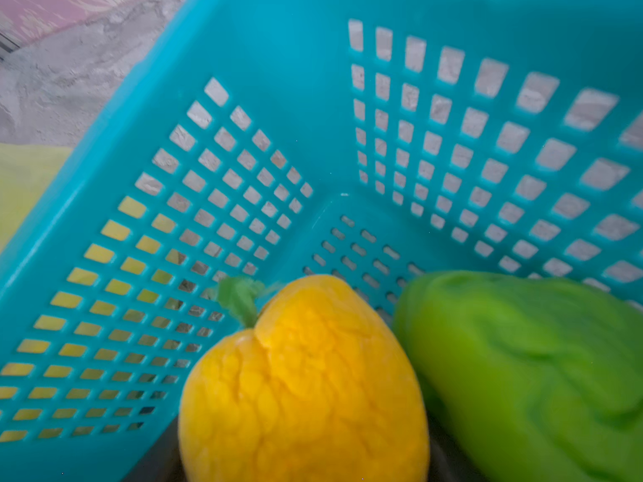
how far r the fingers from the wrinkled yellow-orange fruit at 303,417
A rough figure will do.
Something like 4 cm.
